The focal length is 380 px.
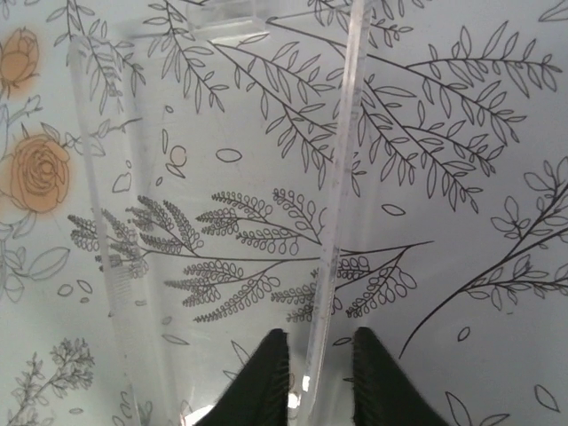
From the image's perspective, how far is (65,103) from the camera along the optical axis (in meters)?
0.13

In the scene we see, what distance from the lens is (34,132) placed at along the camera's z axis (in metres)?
0.14

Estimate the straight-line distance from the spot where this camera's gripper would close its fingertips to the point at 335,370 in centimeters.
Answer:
0.8

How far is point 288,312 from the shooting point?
0.10 m

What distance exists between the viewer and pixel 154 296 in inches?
4.68

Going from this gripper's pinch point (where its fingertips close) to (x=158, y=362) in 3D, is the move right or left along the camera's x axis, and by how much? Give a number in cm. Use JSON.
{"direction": "left", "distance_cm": 4.8}

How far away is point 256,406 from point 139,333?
0.07 meters

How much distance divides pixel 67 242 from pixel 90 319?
26 millimetres

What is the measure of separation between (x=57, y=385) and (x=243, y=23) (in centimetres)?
13.2

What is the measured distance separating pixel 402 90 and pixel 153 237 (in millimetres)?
82

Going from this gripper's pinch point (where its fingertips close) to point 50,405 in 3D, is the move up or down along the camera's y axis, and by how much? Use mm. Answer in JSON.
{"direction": "down", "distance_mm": 31}

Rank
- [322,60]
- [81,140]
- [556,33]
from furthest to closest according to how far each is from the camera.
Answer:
[81,140] > [322,60] > [556,33]

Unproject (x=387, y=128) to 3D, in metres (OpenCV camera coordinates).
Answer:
(0.025, -0.021, 0.091)

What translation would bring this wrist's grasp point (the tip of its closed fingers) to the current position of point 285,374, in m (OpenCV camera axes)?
(-0.010, -0.005, -0.025)

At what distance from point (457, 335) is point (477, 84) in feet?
0.19

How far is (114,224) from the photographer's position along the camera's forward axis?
0.406ft

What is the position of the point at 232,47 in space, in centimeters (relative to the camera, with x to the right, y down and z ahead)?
(-1.4, -4.6, 10.7)

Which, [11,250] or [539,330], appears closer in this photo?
[539,330]

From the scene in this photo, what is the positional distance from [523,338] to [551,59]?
0.06m

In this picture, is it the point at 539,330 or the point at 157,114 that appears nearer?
the point at 539,330

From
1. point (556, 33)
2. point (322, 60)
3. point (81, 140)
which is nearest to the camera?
point (556, 33)

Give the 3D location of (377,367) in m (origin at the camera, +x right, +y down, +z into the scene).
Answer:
(0.018, 0.030, 0.072)

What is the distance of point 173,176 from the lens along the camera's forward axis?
11.5 centimetres

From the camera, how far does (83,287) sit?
0.13 metres

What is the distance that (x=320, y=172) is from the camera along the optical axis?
9.8 centimetres

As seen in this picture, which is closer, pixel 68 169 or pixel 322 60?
pixel 322 60

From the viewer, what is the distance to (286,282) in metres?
0.10
